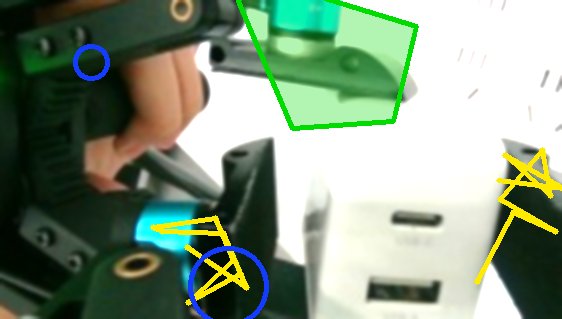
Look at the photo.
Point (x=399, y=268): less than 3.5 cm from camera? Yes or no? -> No
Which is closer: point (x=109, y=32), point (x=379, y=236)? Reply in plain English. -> That would be point (x=379, y=236).
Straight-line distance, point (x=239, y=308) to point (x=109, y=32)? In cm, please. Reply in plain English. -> About 5.5 cm.
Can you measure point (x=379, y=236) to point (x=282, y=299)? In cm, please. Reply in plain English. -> 4.2 cm
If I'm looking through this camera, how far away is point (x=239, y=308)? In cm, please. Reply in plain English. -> 8.9 cm from the camera.
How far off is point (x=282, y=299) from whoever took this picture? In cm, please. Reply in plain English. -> I'd say 10.0 cm.
